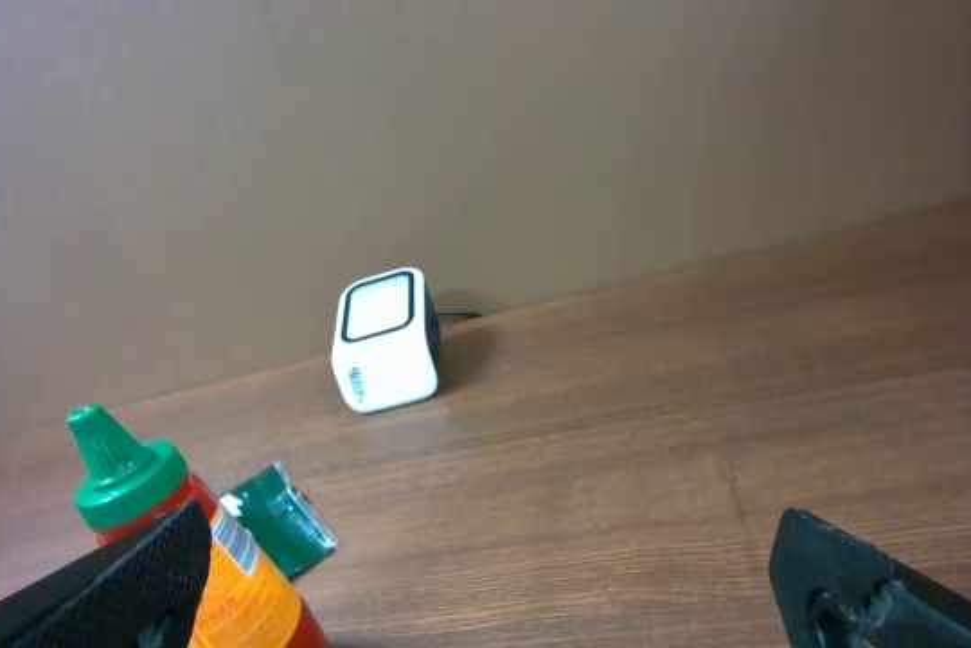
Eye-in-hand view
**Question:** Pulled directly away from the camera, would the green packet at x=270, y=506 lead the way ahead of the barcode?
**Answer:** Yes.

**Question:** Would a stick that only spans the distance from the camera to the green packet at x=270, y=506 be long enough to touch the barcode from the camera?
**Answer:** Yes.

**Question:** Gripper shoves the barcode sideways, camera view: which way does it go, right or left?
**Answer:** Left.

